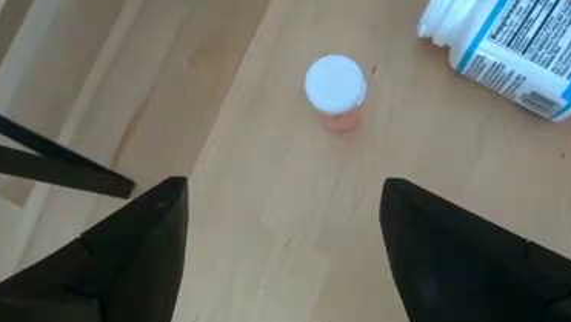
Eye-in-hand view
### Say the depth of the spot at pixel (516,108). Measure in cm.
around 26.9 centimetres

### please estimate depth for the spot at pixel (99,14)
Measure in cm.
around 31.6 centimetres

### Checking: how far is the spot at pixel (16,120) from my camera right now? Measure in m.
around 0.313 metres

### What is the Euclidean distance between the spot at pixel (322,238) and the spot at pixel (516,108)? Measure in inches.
around 4.8 inches

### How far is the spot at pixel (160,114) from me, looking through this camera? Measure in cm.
around 29.8 centimetres

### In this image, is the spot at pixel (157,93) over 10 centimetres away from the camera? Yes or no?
yes

